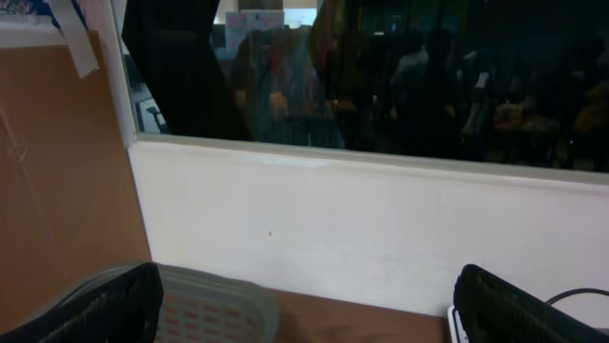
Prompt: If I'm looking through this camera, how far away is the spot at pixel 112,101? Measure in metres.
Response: Roughly 0.664 metres.

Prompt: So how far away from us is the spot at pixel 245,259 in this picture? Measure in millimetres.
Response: Roughly 786 millimetres.

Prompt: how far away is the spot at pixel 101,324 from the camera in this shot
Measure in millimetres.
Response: Roughly 71 millimetres.

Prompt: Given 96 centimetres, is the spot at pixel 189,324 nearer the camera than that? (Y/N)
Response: Y.

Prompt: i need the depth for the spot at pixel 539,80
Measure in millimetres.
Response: Roughly 553 millimetres.

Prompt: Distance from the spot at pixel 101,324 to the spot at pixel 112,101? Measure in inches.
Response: Roughly 28.6 inches.

